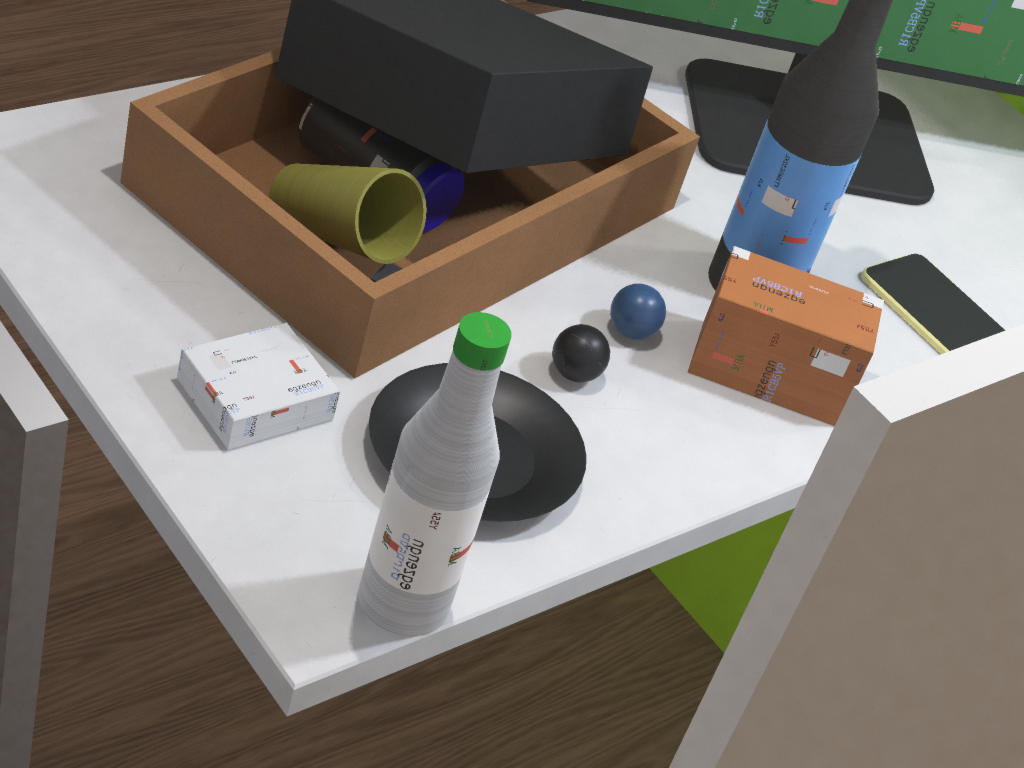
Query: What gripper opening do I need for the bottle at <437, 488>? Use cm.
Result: Measured across, the bottle at <437, 488> comes to 6 cm.
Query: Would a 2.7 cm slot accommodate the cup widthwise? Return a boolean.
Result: false
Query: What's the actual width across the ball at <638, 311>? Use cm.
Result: To fit around the ball at <638, 311>, the fingers should spread 4 cm.
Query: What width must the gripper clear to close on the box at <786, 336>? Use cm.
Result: The real width of the box at <786, 336> is roughly 12 cm.
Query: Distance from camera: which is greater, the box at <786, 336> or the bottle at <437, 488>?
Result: Comparing the box at <786, 336> with the bottle at <437, 488>, the object at greater depth is the box.
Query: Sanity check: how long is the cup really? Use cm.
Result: The estimated length of the cup is 12 cm.
